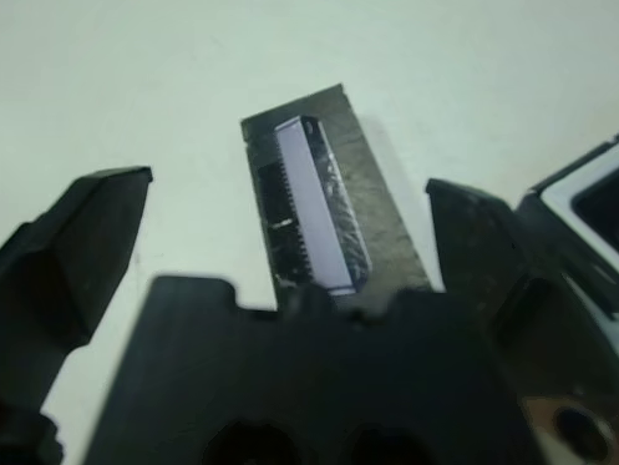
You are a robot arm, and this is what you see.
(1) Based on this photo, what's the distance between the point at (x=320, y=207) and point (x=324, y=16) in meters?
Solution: 0.165
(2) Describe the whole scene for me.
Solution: A dark, flat rectangular piece lies at an angle on a pale surface, with a long strip on it that has a light lavender face and dark sides. Black gripper parts show at the left, right and bottom, and the closest ones are blurry. A device with a light-edged dark panel is partly in view at the right.
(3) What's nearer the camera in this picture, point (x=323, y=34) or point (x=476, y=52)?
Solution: point (x=476, y=52)
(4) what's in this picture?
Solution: A wrist or gripper camera view of black gripper parts around a dark rectangular piece with a pale lavender strip, on a whitish surface.
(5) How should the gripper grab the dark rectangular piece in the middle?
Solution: Pinch it gently across its long sides.
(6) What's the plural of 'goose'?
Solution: Geese
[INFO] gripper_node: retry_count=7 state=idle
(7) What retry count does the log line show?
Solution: 7
